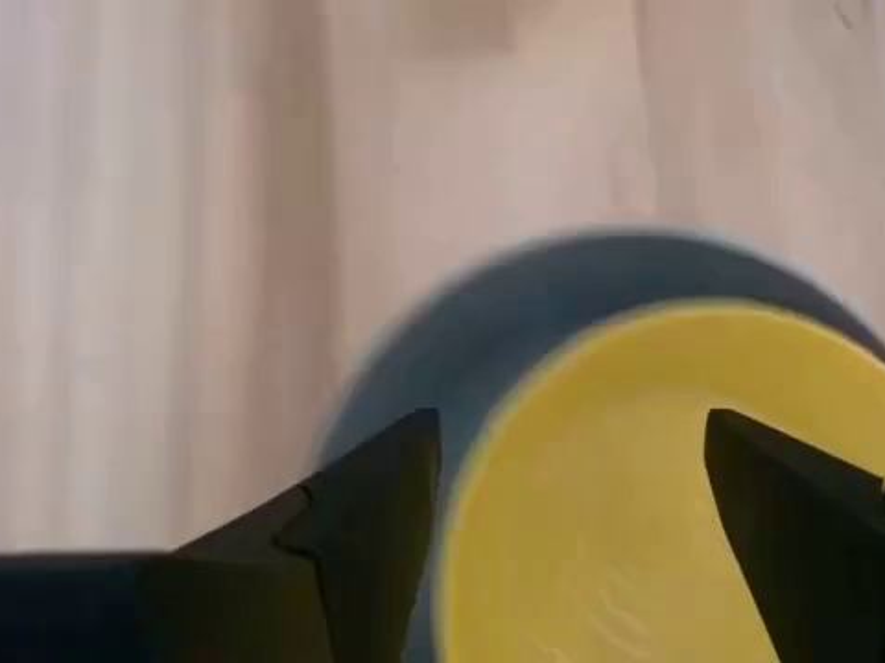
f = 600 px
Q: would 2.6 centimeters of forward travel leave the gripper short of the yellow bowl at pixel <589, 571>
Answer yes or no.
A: No.
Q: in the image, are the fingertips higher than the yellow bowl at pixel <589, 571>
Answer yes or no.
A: Yes.
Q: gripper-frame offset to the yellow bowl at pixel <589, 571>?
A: Right: 0.5 centimeters / down: 4.1 centimeters / forward: 1.2 centimeters.
